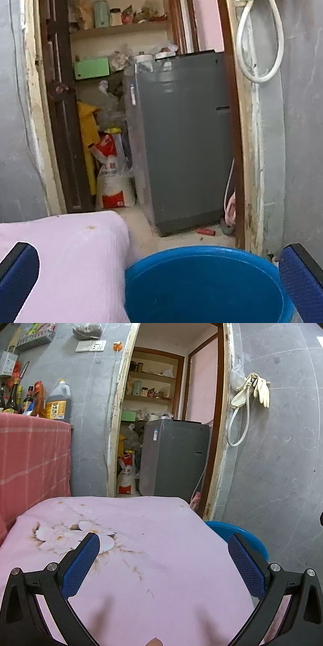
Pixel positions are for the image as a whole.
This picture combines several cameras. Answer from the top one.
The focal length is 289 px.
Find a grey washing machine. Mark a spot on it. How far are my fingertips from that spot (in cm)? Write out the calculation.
Where the fingertips would meet: at (157, 240), depth ≈ 12.9 cm
Grey washing machine: at (187, 134), depth ≈ 131.9 cm
Ahead = object depth - fingertip depth = 131.9 - 12.9 = 119.0 cm
Right of the fingertips ≈ 14.5 cm
Down from the fingertips ≈ -15.9 cm
Total distance = √(ahead² + right² + down²) = √(119.0² + 14.5² + (-15.9)²) = 120.9 cm
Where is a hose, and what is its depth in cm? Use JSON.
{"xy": [278, 22], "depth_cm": 75.8}
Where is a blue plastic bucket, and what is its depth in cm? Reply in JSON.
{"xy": [208, 321], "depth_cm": 52.8}
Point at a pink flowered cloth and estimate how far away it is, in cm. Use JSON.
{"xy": [58, 316], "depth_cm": 24.5}
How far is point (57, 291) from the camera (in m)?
0.286
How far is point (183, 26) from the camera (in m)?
1.976
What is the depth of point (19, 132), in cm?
85.9
